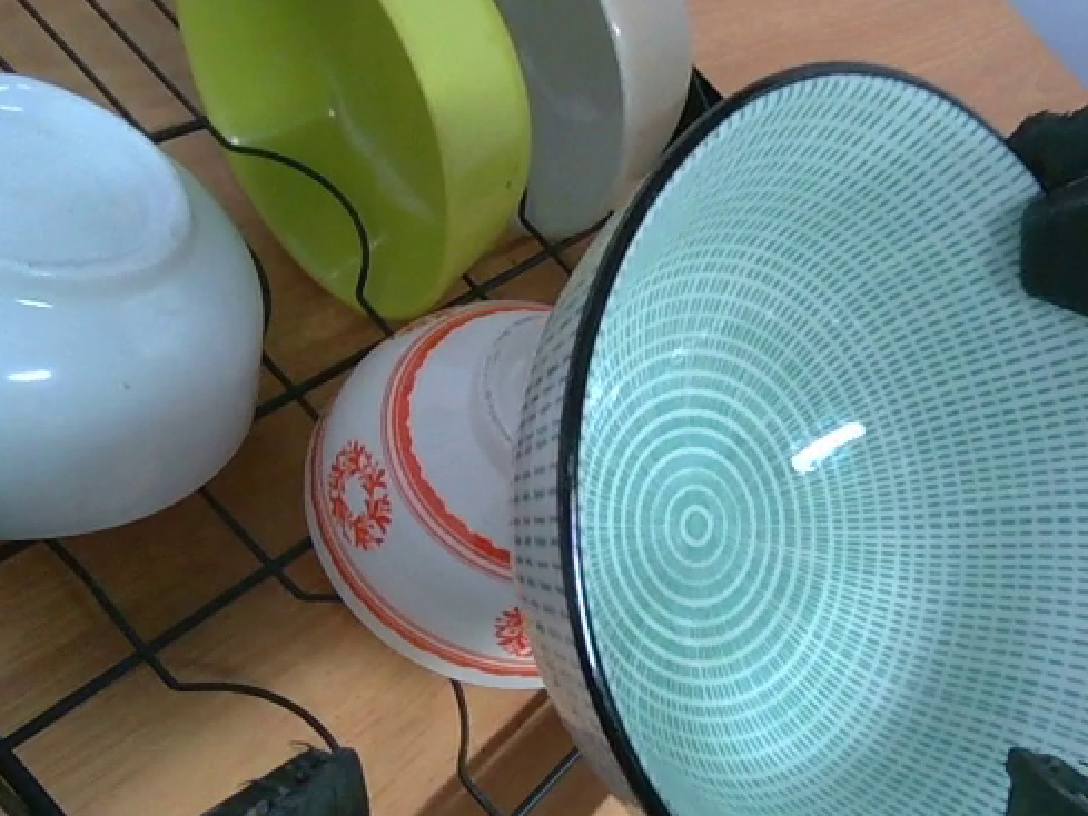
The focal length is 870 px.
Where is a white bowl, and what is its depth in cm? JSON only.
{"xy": [112, 279], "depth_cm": 17.4}
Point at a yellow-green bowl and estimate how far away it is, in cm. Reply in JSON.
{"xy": [374, 76], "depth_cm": 26.1}
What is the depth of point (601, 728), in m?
0.082
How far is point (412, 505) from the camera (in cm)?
20.5
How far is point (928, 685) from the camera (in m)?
0.150
